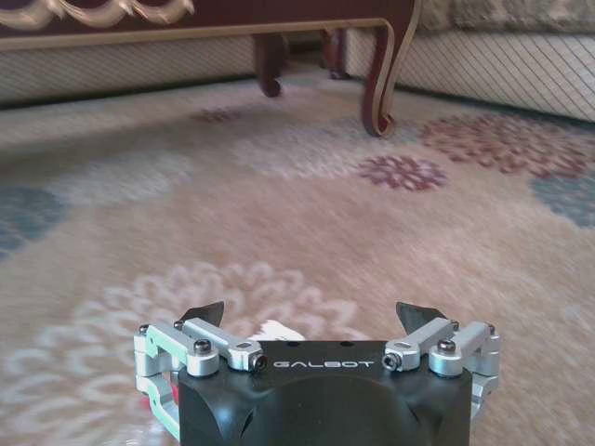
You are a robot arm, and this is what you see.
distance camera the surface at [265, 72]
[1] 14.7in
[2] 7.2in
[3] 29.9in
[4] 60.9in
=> [4] 60.9in
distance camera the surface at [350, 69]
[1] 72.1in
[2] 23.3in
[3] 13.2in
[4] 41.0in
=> [1] 72.1in
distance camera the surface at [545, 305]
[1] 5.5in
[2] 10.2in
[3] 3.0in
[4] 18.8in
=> [4] 18.8in
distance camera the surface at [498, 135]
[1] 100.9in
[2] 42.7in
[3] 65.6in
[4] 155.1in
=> [2] 42.7in
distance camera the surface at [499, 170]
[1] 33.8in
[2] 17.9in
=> [1] 33.8in
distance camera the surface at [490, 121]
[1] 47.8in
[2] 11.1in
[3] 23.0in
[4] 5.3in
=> [1] 47.8in
